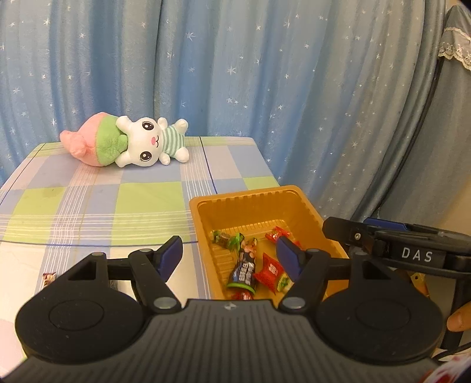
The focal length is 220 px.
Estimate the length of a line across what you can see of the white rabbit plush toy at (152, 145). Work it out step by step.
Physical span ≈ 11.7 cm
Endpoints: (152, 118), (152, 165)
Span in pixels = 165 - 118 = 47 px
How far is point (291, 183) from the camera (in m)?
1.01
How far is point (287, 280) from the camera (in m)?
0.32
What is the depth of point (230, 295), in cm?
30.4
